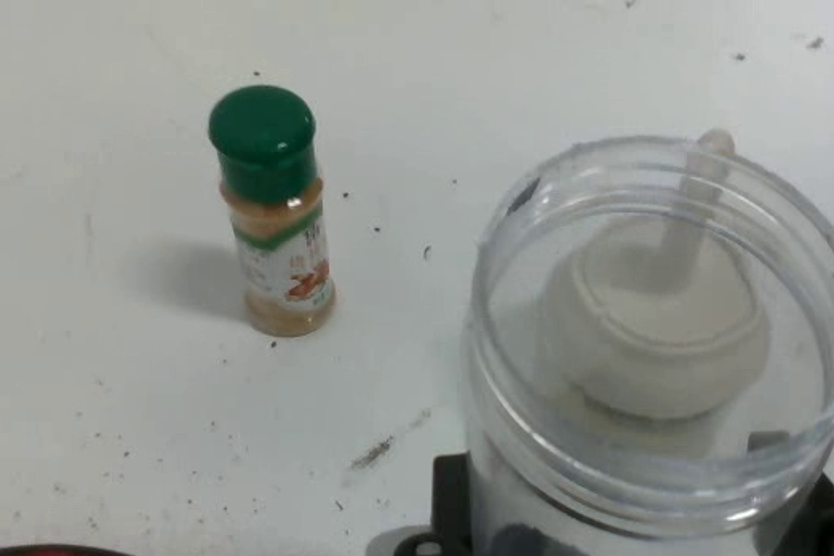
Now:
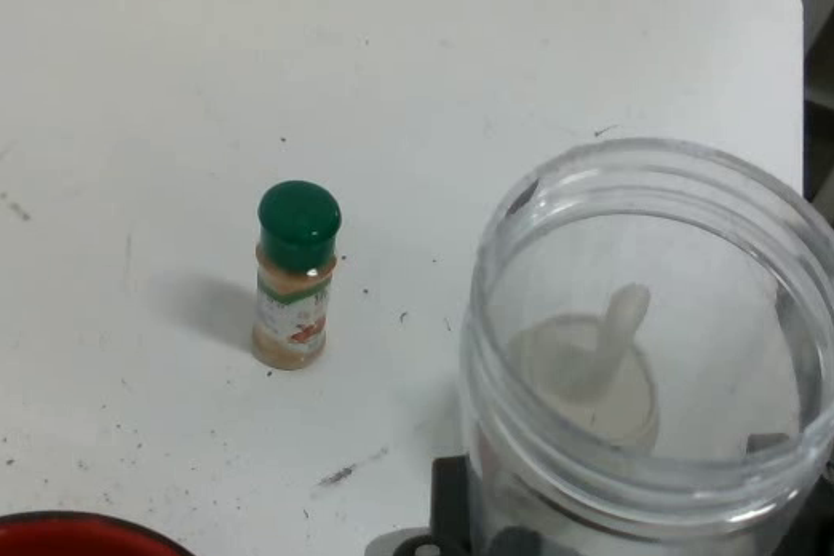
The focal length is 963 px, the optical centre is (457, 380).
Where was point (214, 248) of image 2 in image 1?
[190, 209]
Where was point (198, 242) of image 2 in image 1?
[170, 205]
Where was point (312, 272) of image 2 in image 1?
[294, 202]
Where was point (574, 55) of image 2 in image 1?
out of view
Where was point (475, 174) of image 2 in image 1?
[488, 76]
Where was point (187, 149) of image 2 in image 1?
[145, 103]
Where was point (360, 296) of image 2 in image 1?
[370, 236]
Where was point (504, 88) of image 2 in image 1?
out of view
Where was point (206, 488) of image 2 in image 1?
[213, 492]
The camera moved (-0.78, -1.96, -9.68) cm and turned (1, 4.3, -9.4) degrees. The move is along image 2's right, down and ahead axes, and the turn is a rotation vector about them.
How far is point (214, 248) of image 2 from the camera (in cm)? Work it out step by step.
Same point in image 1: (190, 209)
Lens distortion: small
With the camera's turn undone = (190, 209) rotated by (-1, -4.3, 9.4) degrees = (143, 174)
Disparity in y = 174 - 248 = -74 px
Pixels from centre = 174 - 380 = -206 px
Depth = (focal length × move down - pixels from centre × move ahead) / disparity = (963 × (-1.96) - (-206) × (-9.68)) / (-74) = (-1887.48 - 1994.08) / (-74) = -3881.56 / (-74) = 52.5 cm
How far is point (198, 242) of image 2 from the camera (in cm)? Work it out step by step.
Same point in image 1: (170, 205)
Lens distortion: small
With the camera's turn undone = (170, 205) rotated by (-1, -4.3, 9.4) degrees = (123, 167)
Disparity in x = 123 - 198 = -75 px
Pixels from centre = 123 - 457 = -334 px
Depth = (focal length × move right - pixels from centre × move ahead) / disparity = (963 × (-0.78) - (-334) × (-9.68)) / (-75) = (-751.14 - 3233.12) / (-75) = -3984.26 / (-75) = 53.1 cm
